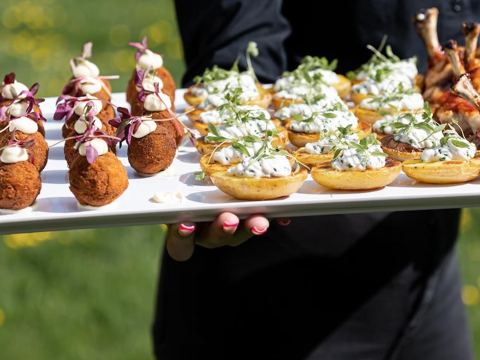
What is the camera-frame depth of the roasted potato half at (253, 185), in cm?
213.1
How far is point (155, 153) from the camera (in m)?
2.287
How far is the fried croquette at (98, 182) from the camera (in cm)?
206.2
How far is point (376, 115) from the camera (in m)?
2.689
